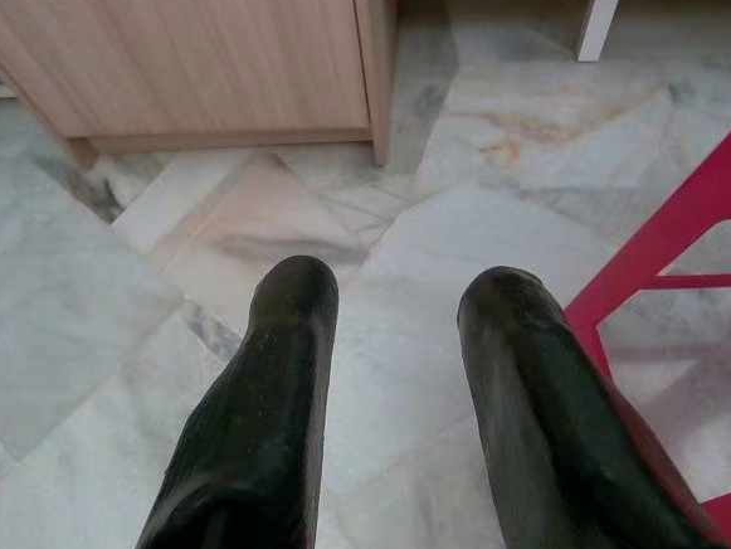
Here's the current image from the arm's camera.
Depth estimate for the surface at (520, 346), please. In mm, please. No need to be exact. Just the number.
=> 73
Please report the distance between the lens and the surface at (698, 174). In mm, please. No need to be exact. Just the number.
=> 372
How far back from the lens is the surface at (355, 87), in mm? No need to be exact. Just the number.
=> 738
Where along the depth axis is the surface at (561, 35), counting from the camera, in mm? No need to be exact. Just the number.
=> 999
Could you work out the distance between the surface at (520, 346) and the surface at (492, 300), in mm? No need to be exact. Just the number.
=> 17
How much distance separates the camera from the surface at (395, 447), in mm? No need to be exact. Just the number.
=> 639
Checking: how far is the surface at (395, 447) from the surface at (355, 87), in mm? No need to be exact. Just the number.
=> 501
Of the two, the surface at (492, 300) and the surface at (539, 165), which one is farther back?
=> surface at (539, 165)
